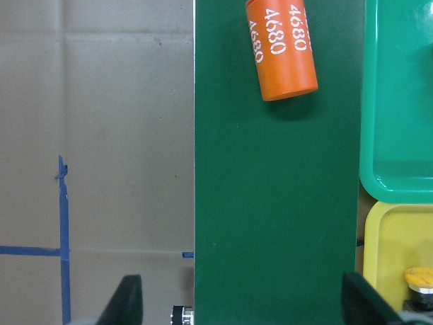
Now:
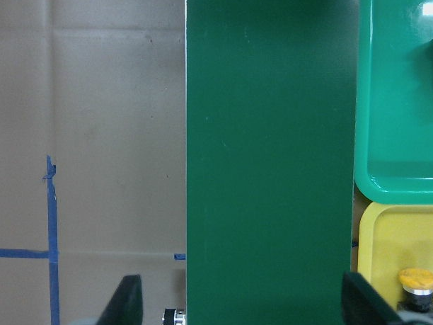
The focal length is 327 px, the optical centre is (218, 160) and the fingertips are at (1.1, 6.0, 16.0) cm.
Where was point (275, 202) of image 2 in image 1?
[281, 204]
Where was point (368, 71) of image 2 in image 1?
[374, 72]
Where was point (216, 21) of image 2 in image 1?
[223, 23]
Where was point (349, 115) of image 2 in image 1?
[354, 115]
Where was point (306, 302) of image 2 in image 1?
[311, 302]
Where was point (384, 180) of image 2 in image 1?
[389, 179]
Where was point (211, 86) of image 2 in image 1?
[219, 88]
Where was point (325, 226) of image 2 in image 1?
[331, 226]
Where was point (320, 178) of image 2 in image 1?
[326, 178]
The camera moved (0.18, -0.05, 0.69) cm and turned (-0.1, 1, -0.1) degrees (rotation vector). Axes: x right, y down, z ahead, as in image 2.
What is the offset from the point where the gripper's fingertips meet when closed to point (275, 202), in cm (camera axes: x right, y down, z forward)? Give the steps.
Same point in image 1: (281, 204)
Lens distortion: small
With the camera's turn undone = (281, 204) rotated by (0.1, -1, 0.1) degrees = (275, 203)
Parallax in y = 203 - 202 = 1 px, too small to triangulate
Depth ~ 29.1 cm
Right of the camera = (x - centre x) * depth / focal length = (275 - 218) * 29.1 / 327 = 5.1 cm
Down from the camera = (y - centre y) * depth / focal length = (202 - 160) * 29.1 / 327 = 3.7 cm
Offset = (right, down, depth) - fingertips = (5.1, 3.7, 29.1) - (1.1, 6.0, 16.0) = (4.0, -2.3, 13.1) cm
If I closed now, would that point be between the fingertips? no
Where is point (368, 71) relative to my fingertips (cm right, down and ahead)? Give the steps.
Same point in image 1: (374, 72)
Lens distortion: small
With the camera's turn undone = (374, 72) rotated by (0.1, -1, 0.1) degrees = (367, 72)
Parallax in x = 367 - 368 = -1 px, too small to triangulate
Depth ~ 32.4 cm
Right of the camera = (x - centre x) * depth / focal length = (368 - 218) * 32.4 / 327 = 14.9 cm
Down from the camera = (y - centre y) * depth / focal length = (71 - 160) * 32.4 / 327 = -8.8 cm
Offset = (right, down, depth) - fingertips = (14.9, -8.8, 32.4) - (1.1, 6.0, 16.0) = (13.8, -14.8, 16.4) cm
If I closed now, would that point be between the fingertips? no
